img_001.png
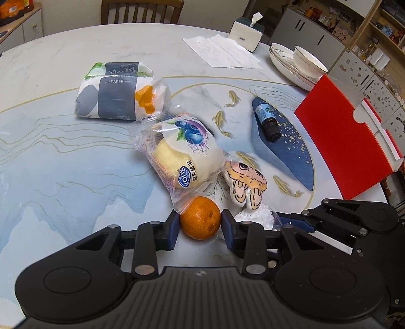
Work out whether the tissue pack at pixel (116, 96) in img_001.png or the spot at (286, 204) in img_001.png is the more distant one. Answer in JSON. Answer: {"answer": "spot at (286, 204) in img_001.png"}
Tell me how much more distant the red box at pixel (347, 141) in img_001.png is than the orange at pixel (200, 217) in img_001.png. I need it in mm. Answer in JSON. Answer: {"answer_mm": 104}
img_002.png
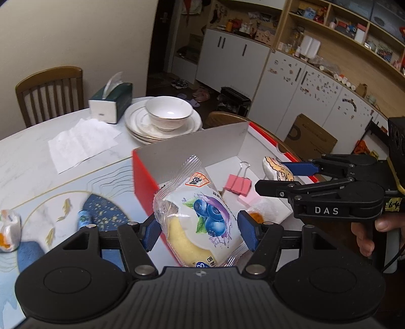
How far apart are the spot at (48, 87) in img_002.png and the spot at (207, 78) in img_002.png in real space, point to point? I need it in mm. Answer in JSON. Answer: {"answer_mm": 2005}
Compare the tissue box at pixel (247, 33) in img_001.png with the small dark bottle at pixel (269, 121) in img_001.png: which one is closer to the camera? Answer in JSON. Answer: {"answer": "small dark bottle"}
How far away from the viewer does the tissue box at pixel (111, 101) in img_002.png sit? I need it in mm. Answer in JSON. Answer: {"answer_mm": 438}
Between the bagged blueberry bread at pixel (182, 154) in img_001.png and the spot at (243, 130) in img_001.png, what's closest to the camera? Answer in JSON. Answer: {"answer": "bagged blueberry bread at pixel (182, 154) in img_001.png"}
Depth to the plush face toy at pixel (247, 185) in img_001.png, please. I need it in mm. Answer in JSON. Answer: {"answer_mm": 174}
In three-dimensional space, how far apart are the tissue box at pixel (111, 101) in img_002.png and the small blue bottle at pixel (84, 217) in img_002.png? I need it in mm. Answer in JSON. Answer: {"answer_mm": 315}
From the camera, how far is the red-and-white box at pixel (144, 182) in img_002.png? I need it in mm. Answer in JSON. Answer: {"answer_mm": 266}
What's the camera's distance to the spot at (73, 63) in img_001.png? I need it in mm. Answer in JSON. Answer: {"answer_mm": 243}
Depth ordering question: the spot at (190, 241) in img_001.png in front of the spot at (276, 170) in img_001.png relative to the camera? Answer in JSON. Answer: {"answer": true}
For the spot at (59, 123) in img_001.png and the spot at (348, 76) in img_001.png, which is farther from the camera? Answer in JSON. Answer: {"answer": "spot at (348, 76) in img_001.png"}
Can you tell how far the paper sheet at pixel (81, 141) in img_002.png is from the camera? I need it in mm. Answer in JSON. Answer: {"answer_mm": 407}
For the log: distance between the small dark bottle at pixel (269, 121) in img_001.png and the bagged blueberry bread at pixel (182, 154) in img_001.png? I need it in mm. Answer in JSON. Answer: {"answer_mm": 165}
